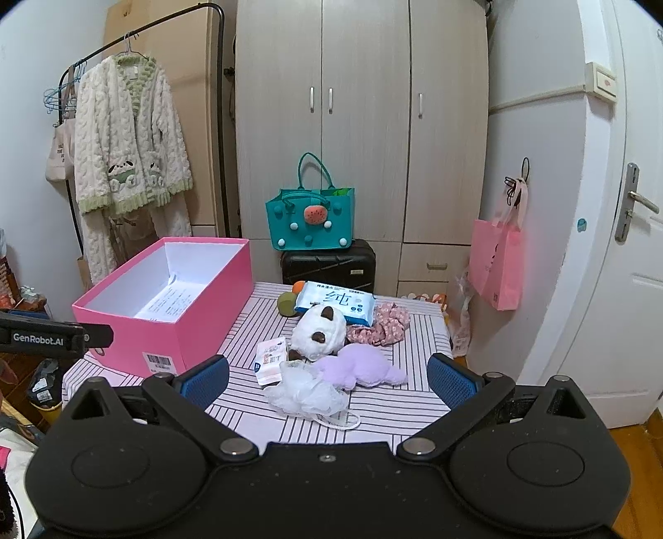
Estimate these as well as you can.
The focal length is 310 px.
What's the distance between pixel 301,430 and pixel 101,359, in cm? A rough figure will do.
Roughly 33 cm in a straight line.
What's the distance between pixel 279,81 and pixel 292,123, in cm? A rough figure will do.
Roughly 19 cm in a straight line.
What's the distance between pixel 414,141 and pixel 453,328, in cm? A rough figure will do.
Roughly 83 cm in a straight line.
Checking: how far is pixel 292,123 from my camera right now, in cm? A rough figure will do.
That's 108 cm.
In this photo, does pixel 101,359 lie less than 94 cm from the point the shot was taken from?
Yes
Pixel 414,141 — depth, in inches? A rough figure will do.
Its depth is about 43 in.
